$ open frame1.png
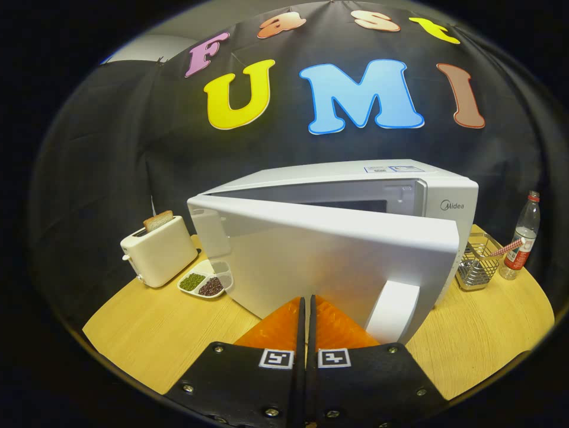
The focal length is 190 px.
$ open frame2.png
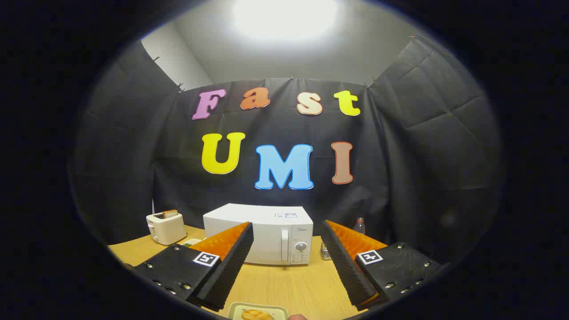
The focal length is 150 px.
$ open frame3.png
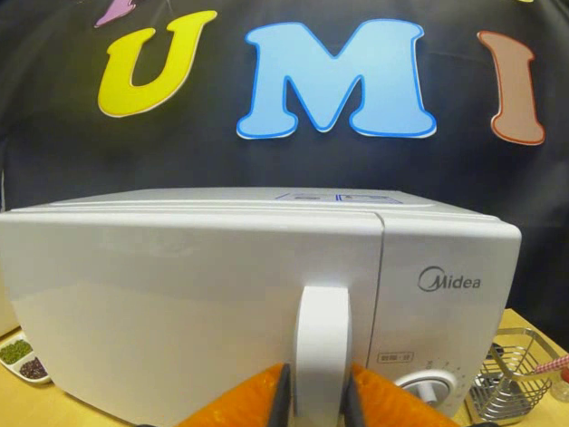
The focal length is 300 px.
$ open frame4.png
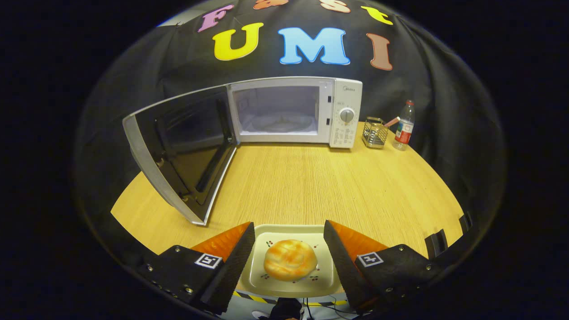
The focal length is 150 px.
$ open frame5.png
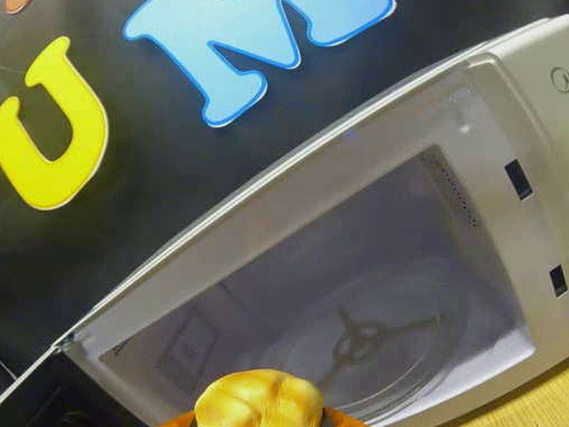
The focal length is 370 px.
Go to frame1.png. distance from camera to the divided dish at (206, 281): 42.6 centimetres
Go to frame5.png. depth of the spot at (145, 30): 51.3 centimetres
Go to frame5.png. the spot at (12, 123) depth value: 57.4 centimetres
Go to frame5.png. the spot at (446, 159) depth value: 15.8 centimetres
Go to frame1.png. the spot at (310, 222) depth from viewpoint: 12.6 centimetres
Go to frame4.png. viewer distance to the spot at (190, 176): 21.0 centimetres
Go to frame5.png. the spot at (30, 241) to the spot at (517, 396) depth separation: 41.4 centimetres
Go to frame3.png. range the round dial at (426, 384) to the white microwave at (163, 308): 13.8 centimetres
